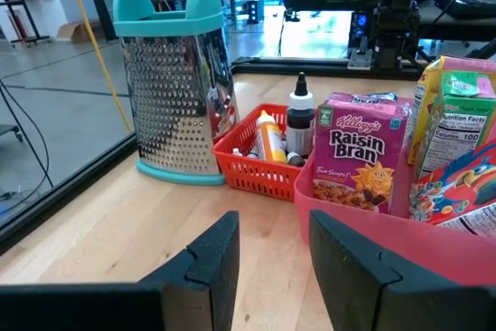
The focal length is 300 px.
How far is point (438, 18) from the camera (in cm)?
88.0
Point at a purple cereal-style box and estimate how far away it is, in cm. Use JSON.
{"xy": [359, 139], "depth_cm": 25.2}
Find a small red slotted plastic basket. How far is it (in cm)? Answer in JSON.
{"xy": [253, 175], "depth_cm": 33.7}
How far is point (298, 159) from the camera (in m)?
0.356
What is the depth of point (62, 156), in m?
2.228
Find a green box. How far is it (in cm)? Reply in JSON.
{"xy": [464, 113], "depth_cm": 25.6}
